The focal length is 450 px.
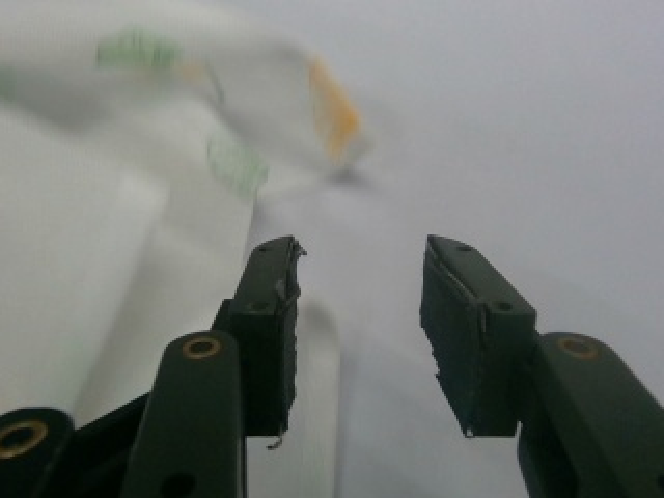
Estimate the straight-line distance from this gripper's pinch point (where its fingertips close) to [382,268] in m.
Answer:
0.050

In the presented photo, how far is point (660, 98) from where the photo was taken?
0.615 feet

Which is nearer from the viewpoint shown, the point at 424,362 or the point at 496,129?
the point at 424,362

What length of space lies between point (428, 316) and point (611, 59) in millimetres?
168

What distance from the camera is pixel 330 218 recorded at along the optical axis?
0.559 feet

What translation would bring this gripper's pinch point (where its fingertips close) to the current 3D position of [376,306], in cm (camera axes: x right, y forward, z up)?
(0.9, 4.3, -1.3)

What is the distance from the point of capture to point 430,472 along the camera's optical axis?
0.439ft

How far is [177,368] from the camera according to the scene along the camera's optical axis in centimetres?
6.6

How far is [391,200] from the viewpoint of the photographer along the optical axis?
173mm

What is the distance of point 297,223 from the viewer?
0.559ft

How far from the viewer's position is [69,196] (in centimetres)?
18.5

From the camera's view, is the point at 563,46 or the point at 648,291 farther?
the point at 563,46

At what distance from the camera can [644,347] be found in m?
0.148

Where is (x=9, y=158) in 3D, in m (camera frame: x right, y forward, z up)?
(-0.143, 0.196, 0.040)

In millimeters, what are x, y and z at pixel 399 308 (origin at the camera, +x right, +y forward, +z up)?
(23, 155, -20)

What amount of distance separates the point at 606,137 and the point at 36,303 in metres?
0.228

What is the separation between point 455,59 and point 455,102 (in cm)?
2.5

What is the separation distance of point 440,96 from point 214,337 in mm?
157

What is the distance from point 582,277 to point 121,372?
0.161 m

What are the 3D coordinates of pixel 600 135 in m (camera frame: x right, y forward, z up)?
(0.106, 0.179, 0.045)

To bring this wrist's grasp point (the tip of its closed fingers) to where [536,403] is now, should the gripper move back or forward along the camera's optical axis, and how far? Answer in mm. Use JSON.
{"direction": "back", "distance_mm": 42}

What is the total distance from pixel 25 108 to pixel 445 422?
22.6 centimetres

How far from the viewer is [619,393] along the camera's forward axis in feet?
0.202

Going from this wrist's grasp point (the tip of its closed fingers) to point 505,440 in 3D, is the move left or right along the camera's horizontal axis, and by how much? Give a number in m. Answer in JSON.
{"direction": "right", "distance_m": 0.046}
